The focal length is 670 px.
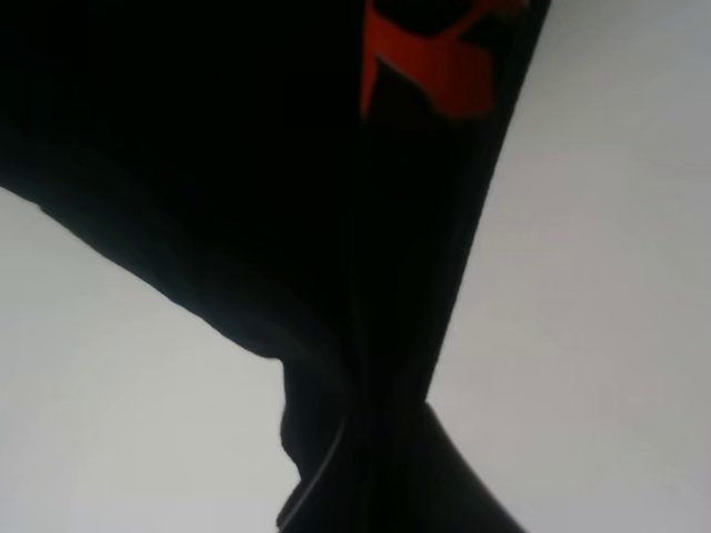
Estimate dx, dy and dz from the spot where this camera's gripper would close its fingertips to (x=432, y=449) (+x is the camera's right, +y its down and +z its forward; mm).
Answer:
(7, -3, -22)

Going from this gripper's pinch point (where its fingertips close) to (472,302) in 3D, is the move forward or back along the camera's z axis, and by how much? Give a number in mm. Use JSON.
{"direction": "forward", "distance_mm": 154}

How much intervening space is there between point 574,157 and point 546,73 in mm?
32

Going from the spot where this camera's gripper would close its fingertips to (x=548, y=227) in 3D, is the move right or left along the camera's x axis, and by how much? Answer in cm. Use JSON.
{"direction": "right", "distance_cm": 6.8}

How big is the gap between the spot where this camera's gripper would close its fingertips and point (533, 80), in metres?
0.159

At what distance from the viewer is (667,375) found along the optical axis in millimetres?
289

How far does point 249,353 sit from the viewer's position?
29.8cm

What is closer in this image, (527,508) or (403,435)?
(403,435)

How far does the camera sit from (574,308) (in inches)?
10.85

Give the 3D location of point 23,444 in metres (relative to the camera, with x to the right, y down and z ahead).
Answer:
(-0.166, 0.085, 0.333)

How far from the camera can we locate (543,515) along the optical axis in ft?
1.080

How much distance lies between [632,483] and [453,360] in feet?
0.352

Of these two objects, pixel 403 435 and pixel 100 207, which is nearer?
pixel 403 435

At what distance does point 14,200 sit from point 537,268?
0.699 ft

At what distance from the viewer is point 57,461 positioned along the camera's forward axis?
336 millimetres

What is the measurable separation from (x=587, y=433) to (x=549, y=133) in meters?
0.142

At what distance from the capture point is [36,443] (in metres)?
0.332

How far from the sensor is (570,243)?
26.2 cm

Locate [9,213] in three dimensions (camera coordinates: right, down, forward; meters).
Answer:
(-0.145, -0.024, 0.280)

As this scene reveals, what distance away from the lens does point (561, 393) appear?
0.296 m

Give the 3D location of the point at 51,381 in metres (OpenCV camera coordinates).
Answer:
(-0.144, 0.051, 0.315)

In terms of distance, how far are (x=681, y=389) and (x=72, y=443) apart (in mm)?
282

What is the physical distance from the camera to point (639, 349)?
284mm
